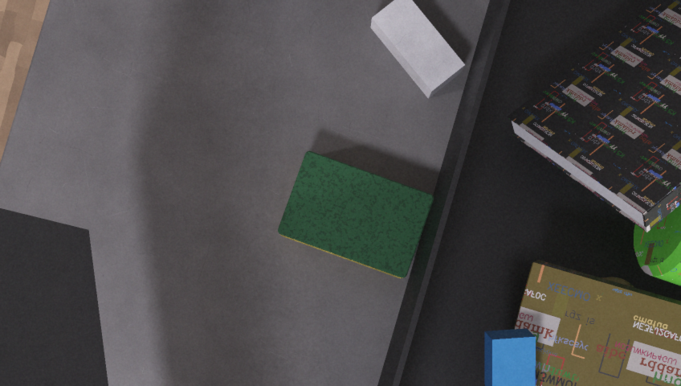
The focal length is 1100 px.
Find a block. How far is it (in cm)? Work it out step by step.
Pixel: (417, 46)
Edge pixels: (385, 6), (448, 83)
Apparent size = √((448 − 385)² + (83 − 6)²) = 99 px
True size ≈ 8.3 cm
Depth = focal length × true size / apparent size = 1100 × 8.3 / 99 = 92.2 cm
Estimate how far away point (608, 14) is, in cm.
95.4
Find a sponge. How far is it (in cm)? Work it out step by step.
Pixel: (356, 215)
Edge pixels: (292, 192), (419, 237)
Apparent size = √((419 − 292)² + (237 − 192)²) = 135 px
True size ≈ 11.1 cm
Depth = focal length × true size / apparent size = 1100 × 11.1 / 135 = 90.4 cm
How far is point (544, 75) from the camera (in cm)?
94.9
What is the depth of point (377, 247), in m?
0.898
